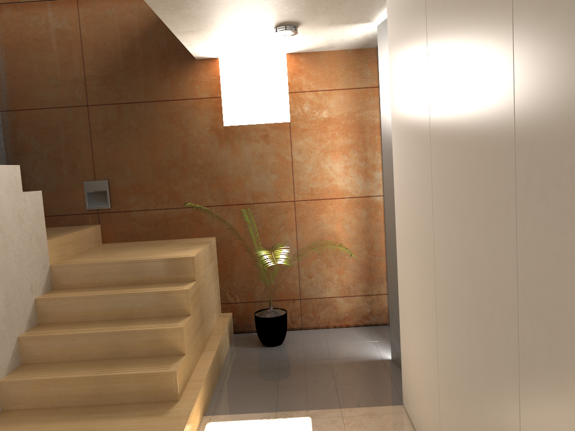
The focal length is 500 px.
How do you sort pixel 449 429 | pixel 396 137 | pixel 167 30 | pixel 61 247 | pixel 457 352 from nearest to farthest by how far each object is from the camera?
1. pixel 457 352
2. pixel 449 429
3. pixel 396 137
4. pixel 61 247
5. pixel 167 30

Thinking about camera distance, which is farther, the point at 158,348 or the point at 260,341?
the point at 260,341

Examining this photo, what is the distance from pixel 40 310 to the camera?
3.38m

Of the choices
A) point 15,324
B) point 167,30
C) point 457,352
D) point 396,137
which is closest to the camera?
point 457,352

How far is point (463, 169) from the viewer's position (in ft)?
5.65

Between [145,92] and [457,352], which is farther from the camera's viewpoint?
[145,92]

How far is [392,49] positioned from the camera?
273cm

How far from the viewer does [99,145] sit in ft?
14.8

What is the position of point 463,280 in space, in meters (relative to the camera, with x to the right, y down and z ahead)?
(0.63, 0.24, 1.79)

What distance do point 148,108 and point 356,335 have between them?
2.76m

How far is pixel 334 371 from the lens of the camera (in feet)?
12.1

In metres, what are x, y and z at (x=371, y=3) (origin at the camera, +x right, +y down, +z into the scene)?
(0.53, -1.35, 3.16)

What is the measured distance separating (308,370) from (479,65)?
278cm

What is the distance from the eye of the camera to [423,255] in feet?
7.70

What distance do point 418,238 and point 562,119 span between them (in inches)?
54.4

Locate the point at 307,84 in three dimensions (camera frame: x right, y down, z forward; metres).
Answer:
(0.18, -1.17, 4.44)

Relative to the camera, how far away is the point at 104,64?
4436mm

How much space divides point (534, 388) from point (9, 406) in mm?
2873

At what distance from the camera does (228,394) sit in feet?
11.2

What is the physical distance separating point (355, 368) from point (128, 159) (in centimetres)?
267

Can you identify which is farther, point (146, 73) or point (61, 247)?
point (146, 73)

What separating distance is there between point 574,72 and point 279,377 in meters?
3.07

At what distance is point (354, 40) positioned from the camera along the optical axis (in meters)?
4.11
